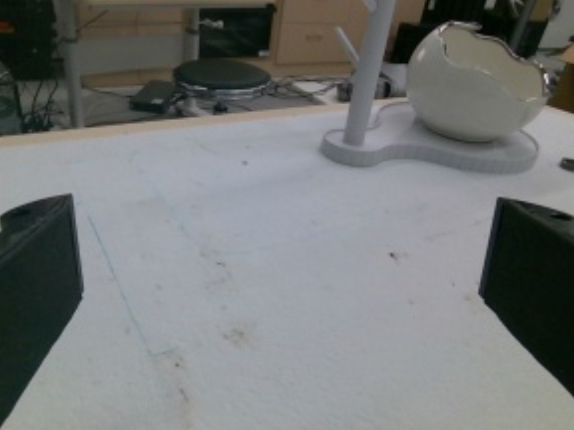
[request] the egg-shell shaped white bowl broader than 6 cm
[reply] Yes
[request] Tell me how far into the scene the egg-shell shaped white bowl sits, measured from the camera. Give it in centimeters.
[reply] Roughly 39.5 cm
